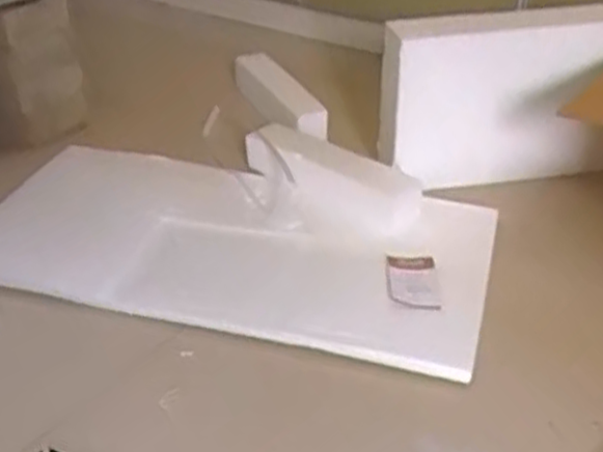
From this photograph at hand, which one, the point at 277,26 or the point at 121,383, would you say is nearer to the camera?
the point at 121,383

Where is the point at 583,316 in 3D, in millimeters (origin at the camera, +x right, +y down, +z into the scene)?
(280, 90, 829)

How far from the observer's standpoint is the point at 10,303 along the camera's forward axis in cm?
81.5

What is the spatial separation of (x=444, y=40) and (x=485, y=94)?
0.311 feet

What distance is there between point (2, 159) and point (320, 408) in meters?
0.814

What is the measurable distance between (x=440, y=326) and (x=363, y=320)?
0.073m

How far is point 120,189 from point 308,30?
0.620m

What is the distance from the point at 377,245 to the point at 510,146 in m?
0.254

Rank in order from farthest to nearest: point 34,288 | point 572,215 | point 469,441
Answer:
1. point 572,215
2. point 34,288
3. point 469,441

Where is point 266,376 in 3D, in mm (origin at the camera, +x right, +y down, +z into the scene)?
(-32, 135, 728)

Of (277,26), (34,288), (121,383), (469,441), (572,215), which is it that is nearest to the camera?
(469,441)

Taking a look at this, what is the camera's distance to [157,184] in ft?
3.280

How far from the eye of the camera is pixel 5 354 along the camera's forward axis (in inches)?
30.06

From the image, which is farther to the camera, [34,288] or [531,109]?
[531,109]

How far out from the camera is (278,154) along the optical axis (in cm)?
98.7

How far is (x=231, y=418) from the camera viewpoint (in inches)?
26.99

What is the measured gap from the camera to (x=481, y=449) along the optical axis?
0.660 m

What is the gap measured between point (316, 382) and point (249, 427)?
75 mm

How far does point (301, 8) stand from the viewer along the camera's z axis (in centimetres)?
145.9

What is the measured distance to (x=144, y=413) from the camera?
692mm

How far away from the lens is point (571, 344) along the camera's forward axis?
0.791 m

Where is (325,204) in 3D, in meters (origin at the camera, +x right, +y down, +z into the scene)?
(0.027, -0.024, 0.936)

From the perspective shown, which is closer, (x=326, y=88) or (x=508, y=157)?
(x=508, y=157)
